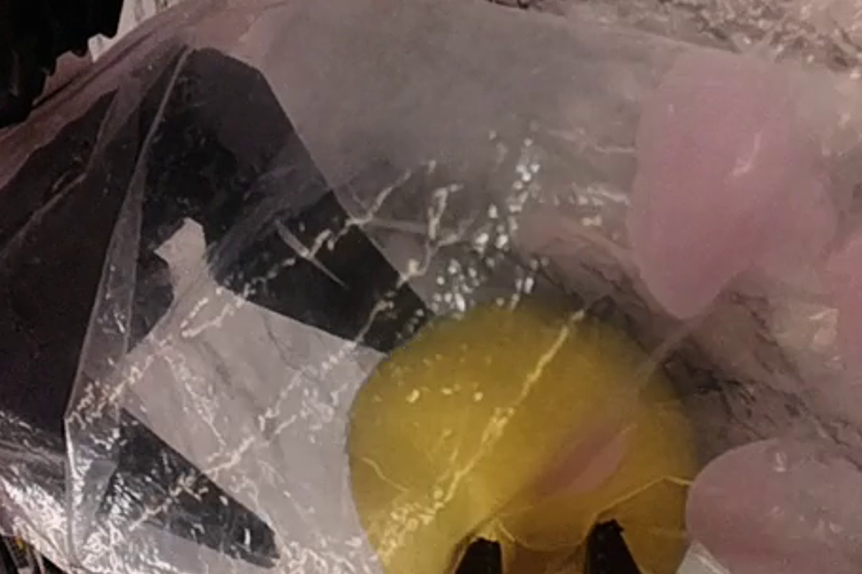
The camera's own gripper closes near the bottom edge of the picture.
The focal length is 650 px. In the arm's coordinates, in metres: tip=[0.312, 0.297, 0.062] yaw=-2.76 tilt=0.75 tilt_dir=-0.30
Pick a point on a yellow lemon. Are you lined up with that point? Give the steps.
Yellow lemon: at (523, 425)
Going straight down, the gripper lands at: (553, 553)
Offset right in the image: about -0.011 m
Offset up in the image: about 0.018 m
Image right, in the arm's axes = (cos(yaw), sin(yaw)) = (cos(-2.76), sin(-2.76)) = (-0.928, -0.372)
Image up, in the arm's axes = (-sin(yaw), cos(yaw)) = (0.372, -0.928)
Move = offset right * image right + offset up * image up = -0.011 * (-0.928, -0.372) + 0.018 * (0.372, -0.928) = (0.017, -0.013) m
Target = tip + move = (0.312, 0.297) + (0.017, -0.013) = (0.329, 0.284) m
Length of the move = sqrt(0.017^2 + (-0.013)^2) = 0.021 m
Lined up (within 0.02 m)? 0.021 >= 0.02, so no
